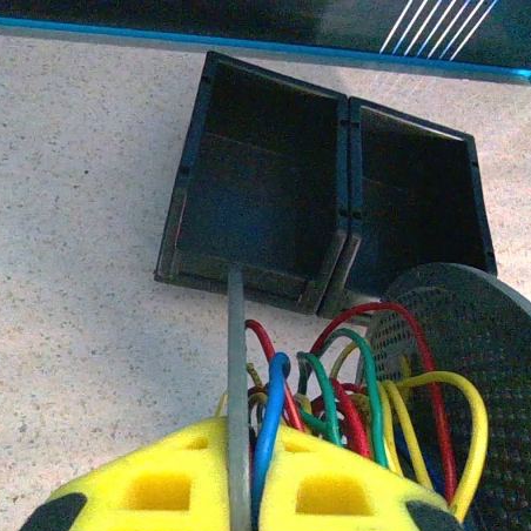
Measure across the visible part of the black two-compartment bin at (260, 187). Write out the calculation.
Actual span ≈ 12.0 cm
Edge pixels: (179, 165), (348, 202)
Span in pixels = √((348 - 179)² + (202 - 165)²) = 173 px
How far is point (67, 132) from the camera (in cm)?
38.2
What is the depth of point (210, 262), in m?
0.313
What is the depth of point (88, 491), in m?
0.065
